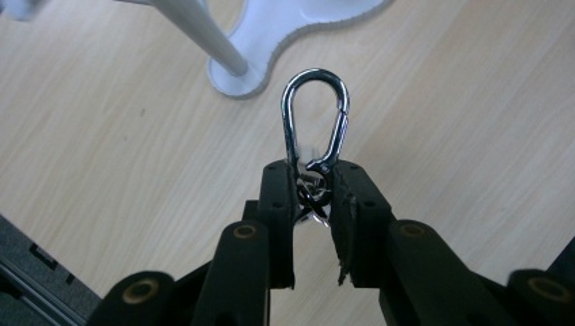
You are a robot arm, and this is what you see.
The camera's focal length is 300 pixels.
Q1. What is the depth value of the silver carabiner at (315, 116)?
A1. 11.0 in

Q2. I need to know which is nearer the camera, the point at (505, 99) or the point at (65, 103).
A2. the point at (505, 99)

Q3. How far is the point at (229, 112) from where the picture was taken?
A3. 11.5 in

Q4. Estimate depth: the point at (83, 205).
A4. 12.3 in

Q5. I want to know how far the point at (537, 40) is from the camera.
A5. 10.1 in

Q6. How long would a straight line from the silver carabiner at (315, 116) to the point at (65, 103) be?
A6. 10.6 in

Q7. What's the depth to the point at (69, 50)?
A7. 12.4 in

